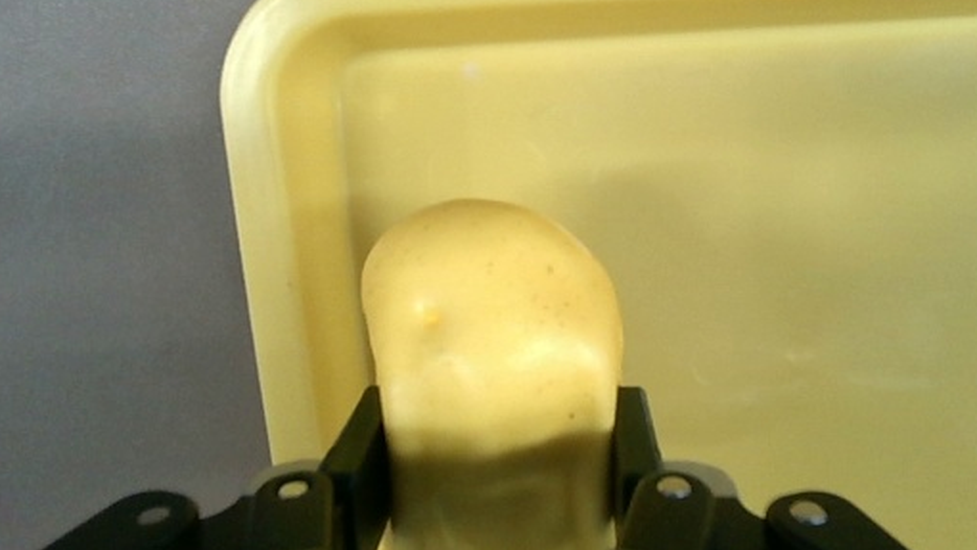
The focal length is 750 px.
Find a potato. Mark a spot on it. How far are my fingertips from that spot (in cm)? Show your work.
Where the fingertips would meet: at (505, 459), depth ~ 16.4 cm
Potato: at (489, 305), depth ~ 13.9 cm
Ahead = object depth - fingertip depth = 13.9 - 16.4 = -2.5 cm
Right of the fingertips ~ -0.1 cm
Down from the fingertips ~ -3.9 cm
Distance = sqrt(ahead**2 + right**2 + down**2) = sqrt((-2.5)**2 + (-0.1)**2 + (-3.9)**2) = 4.6 cm
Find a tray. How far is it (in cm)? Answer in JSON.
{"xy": [855, 161], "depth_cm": 24.1}
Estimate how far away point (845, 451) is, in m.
0.258
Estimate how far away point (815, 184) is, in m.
0.242
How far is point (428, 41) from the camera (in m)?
0.226
